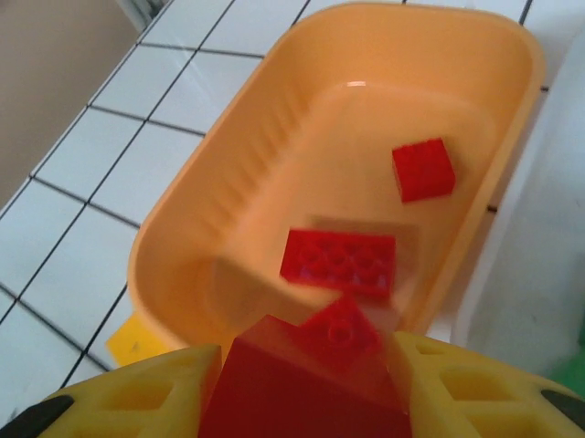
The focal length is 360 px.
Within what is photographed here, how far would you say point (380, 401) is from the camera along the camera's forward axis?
8.0 centimetres

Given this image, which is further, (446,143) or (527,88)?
(446,143)

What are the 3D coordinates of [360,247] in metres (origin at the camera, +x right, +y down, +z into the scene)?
(0.039, 0.014, 0.207)

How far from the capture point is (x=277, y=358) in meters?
0.09

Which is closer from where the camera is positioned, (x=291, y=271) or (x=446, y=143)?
(x=291, y=271)

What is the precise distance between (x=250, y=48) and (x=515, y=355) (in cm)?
34.2

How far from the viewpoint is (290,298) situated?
0.23m

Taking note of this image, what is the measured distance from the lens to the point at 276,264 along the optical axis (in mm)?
245

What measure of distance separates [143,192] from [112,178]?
47 mm

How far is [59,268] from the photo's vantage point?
12.20 inches

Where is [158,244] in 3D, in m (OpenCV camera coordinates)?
(-0.080, 0.013, 0.216)

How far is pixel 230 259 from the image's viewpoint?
257mm

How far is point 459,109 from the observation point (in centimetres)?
25.0

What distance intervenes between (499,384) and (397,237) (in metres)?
0.16

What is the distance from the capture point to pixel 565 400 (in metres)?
0.06

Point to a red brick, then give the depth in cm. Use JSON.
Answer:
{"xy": [302, 366], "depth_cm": 8.8}

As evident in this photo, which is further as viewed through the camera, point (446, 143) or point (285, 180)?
point (285, 180)

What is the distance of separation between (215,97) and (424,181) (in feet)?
0.73
